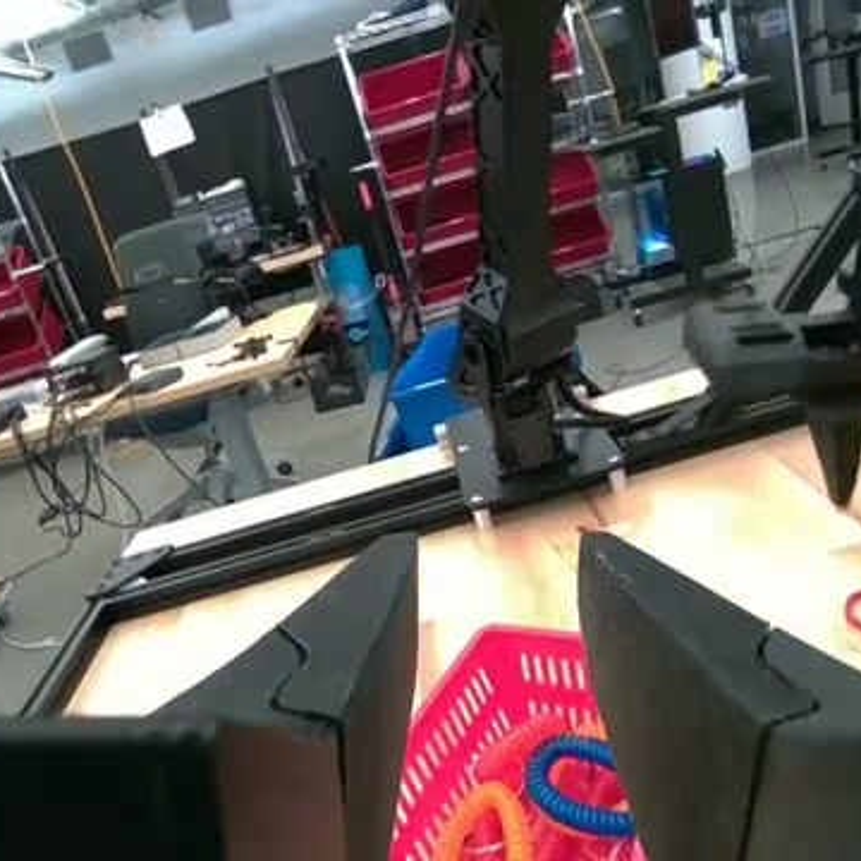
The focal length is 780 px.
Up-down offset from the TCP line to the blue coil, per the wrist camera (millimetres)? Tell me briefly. Target offset 177 millimetres down.
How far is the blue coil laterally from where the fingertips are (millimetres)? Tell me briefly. From here, 50 millimetres right.
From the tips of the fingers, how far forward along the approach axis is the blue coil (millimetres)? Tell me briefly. Approximately 125 millimetres.
